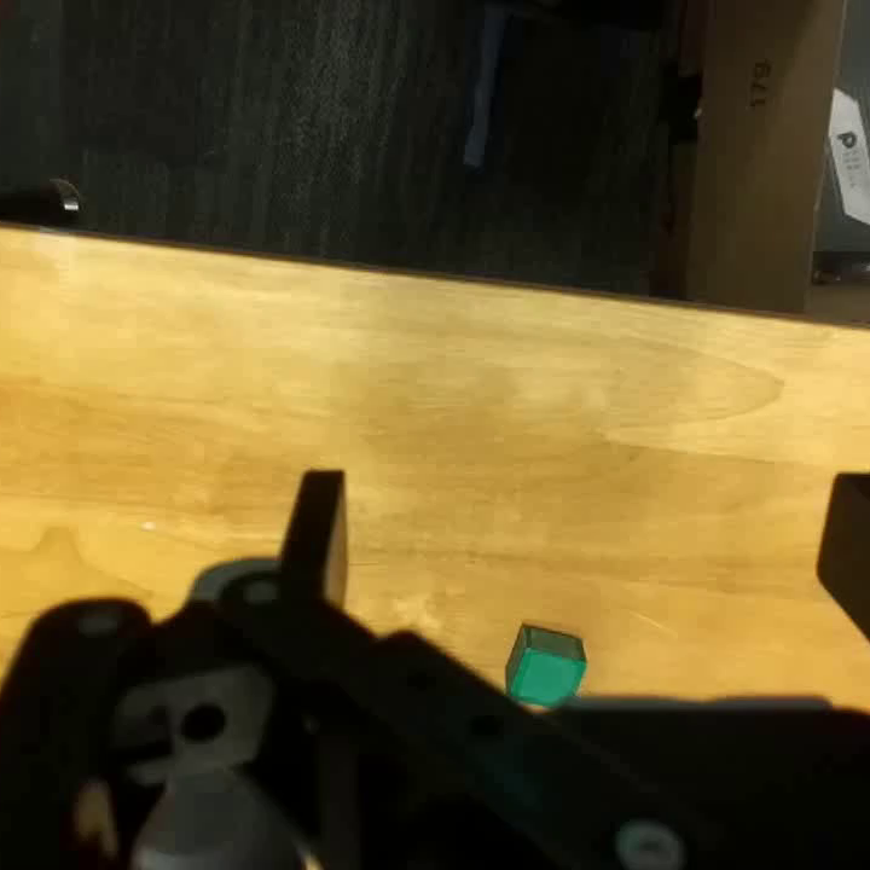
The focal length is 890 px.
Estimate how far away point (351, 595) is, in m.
0.489
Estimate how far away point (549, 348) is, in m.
0.441
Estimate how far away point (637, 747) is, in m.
0.088
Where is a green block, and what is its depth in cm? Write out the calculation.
Pixel: (546, 674)
Opposite edges: (507, 659), (584, 677)
Size in pixels = √((584 - 507)² + (677 - 659)²) = 79 px
Real size ≈ 4.1 cm
Distance from the camera = focal length · real size / size in pixels = 890 · 4.1 / 79 = 46.2 cm
